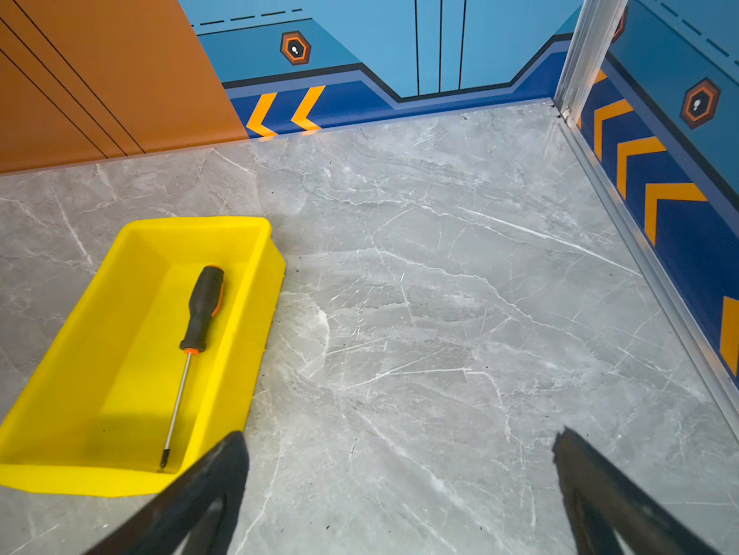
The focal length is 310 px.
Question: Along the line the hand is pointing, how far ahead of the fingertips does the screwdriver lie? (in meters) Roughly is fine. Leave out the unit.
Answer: 0.24

